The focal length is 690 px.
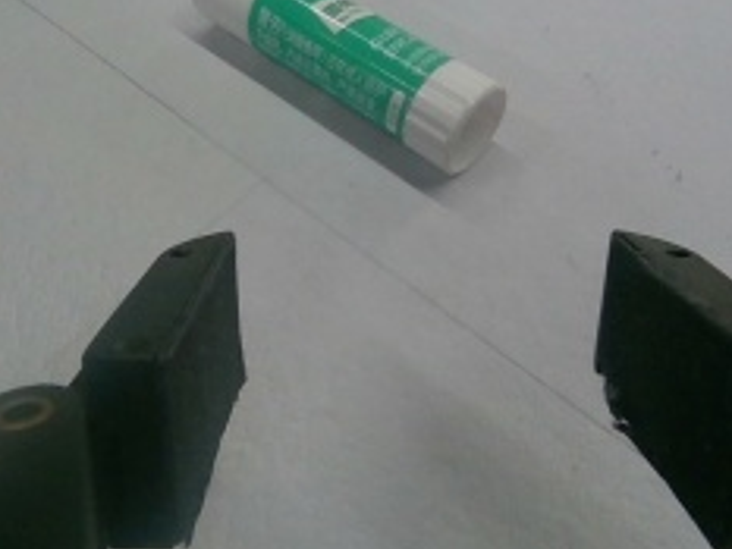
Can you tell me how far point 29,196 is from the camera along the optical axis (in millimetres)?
180

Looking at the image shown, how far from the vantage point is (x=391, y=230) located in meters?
0.172

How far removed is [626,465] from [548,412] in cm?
1.8

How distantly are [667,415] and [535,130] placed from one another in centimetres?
11.9

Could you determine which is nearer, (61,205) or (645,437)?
(645,437)

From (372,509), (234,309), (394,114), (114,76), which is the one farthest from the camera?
(114,76)

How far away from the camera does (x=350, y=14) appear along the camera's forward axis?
0.175 metres

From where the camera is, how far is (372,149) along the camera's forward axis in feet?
0.607

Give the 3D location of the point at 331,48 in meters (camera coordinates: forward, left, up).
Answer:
(0.173, 0.009, 0.058)

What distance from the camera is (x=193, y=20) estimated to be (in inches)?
8.38

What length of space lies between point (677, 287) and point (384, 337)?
0.084 metres

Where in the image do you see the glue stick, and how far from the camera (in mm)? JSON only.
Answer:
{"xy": [347, 45], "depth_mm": 171}

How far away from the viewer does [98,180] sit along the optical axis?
0.182 meters

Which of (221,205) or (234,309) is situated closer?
(234,309)

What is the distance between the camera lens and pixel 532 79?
197mm

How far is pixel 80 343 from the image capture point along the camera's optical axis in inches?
6.23

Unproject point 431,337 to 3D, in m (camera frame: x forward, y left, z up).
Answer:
(0.157, -0.015, -0.014)
